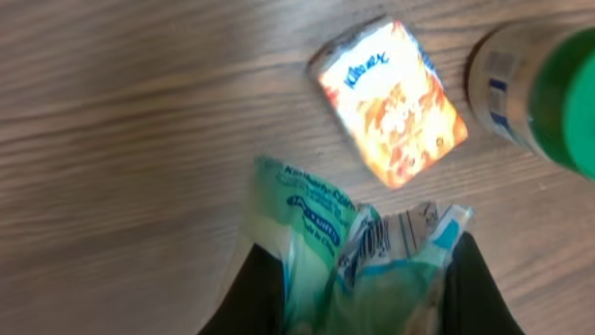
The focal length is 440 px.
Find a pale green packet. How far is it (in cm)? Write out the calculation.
Position in the image: (364, 261)
Endpoints: (259, 245), (443, 292)
Span in the image = √((443 − 259)² + (292 − 245)²) = 190 px
Physical span ≈ 3.1 cm
Depth = focal length × physical span ÷ span in the image = 440 × 3.1 ÷ 190 = 7.2 cm
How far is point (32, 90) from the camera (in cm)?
20.9
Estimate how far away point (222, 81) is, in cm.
22.6
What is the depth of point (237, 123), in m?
0.232
